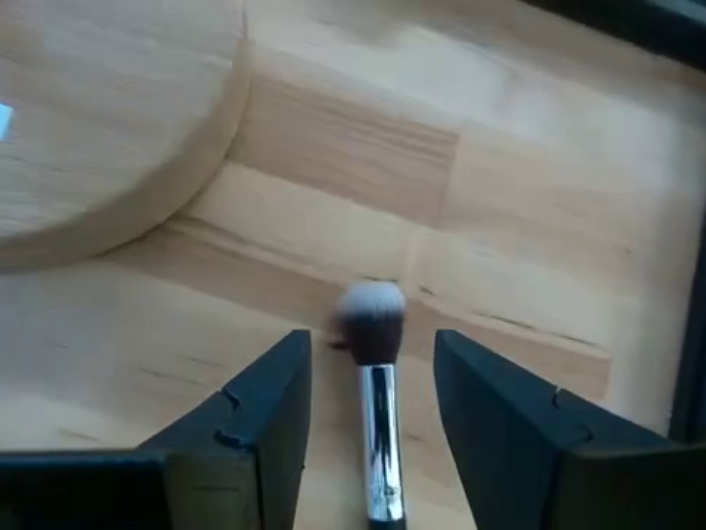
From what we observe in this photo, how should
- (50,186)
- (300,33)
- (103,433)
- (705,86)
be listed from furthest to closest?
(705,86)
(300,33)
(103,433)
(50,186)

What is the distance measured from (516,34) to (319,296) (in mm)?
128

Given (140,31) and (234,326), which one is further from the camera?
(234,326)

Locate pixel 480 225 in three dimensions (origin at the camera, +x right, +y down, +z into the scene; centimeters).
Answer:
(4.6, -1.4, 17.3)

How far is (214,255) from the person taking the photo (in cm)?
15.4

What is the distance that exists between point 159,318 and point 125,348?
13 mm

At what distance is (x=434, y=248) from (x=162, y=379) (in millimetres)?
100

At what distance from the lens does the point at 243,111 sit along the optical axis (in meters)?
0.16

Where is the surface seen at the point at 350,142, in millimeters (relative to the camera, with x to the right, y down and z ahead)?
(-1, -43, 168)

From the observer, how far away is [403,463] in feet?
0.52

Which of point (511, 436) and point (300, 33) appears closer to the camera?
point (511, 436)

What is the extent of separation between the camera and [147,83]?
0.410 ft

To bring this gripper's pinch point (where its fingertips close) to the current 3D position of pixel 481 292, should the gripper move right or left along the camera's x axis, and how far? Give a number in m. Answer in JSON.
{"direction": "right", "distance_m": 0.039}

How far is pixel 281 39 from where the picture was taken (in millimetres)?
167

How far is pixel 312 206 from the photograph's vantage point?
0.533ft

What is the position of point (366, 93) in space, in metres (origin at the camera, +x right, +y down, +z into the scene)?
(0.005, -0.062, 0.171)

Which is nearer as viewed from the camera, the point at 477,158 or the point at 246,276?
the point at 246,276

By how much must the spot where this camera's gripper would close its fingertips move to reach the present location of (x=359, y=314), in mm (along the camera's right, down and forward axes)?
(-5, -3, 45)

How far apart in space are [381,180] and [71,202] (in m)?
0.10

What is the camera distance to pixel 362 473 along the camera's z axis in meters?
0.15

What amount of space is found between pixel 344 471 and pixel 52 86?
5.53 inches

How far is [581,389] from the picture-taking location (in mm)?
173

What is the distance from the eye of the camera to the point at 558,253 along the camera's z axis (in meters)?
0.18

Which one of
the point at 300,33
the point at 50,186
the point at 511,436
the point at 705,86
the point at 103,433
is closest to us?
the point at 511,436

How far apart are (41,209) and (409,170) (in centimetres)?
11.4

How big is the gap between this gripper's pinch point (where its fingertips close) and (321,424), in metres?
0.06

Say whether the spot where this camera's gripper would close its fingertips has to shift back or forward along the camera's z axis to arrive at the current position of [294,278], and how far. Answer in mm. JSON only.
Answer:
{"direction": "forward", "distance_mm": 49}
